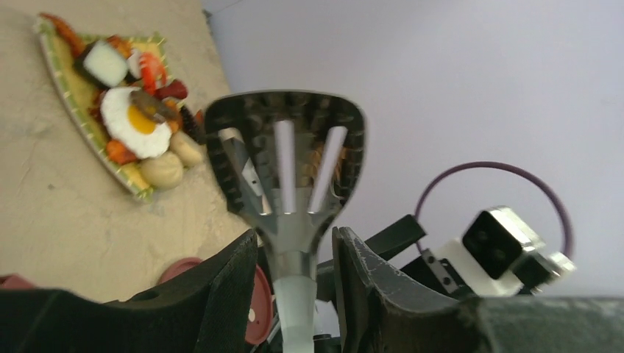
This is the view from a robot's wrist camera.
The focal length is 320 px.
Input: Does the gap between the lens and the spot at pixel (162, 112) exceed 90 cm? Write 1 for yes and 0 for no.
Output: 0
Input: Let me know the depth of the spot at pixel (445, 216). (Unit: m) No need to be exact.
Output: Depth: 0.73 m.
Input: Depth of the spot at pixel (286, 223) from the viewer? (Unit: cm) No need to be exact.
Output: Its depth is about 13 cm.
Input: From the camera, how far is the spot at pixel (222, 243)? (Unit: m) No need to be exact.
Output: Depth: 0.55 m.
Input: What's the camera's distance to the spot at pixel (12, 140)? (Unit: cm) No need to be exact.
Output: It's roughly 29 cm from the lens.
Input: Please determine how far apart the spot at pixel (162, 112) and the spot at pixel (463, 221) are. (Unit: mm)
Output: roughly 650 mm
